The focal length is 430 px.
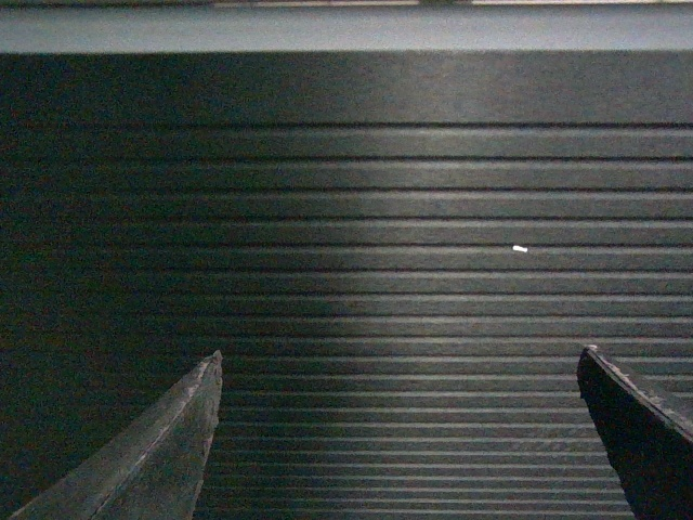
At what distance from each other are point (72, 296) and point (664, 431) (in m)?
0.380

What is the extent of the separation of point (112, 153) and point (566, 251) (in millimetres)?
323

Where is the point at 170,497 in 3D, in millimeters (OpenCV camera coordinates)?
(-33, 41, 77)

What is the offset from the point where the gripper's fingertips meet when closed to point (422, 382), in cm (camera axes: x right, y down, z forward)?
(5.0, 7.8, 28.0)

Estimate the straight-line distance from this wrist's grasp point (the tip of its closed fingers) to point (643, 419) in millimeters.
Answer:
49

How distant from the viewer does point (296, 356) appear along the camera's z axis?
36.7 centimetres

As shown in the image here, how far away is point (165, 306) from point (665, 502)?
33.7 centimetres

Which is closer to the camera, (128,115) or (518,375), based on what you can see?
(128,115)

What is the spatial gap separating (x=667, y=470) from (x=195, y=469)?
0.085 metres

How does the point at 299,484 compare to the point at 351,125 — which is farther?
the point at 299,484

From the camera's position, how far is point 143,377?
0.373m

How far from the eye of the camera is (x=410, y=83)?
26.7 centimetres

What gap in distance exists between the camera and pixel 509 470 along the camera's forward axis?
1.432 ft

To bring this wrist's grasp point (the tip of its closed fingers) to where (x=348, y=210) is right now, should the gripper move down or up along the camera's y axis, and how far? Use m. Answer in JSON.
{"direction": "up", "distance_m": 0.063}

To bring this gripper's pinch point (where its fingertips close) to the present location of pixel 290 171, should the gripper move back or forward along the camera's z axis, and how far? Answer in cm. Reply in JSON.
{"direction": "forward", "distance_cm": 19.1}

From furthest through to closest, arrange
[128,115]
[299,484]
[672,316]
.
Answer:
[299,484]
[672,316]
[128,115]

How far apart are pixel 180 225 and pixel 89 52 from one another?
117 millimetres

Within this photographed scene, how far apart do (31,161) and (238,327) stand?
182 mm

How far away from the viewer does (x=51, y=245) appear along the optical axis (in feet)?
1.040

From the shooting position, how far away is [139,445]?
7.1cm

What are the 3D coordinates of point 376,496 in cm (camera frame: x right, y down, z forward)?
(2.2, 24.3, 46.0)

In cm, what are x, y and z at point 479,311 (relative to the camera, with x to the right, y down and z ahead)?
(9.7, 3.4, 34.2)

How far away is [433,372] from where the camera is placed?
375mm

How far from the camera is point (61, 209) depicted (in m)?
0.304

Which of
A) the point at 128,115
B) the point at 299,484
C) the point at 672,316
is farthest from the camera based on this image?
the point at 299,484

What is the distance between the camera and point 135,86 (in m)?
0.266

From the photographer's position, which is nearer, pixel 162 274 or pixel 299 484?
pixel 162 274
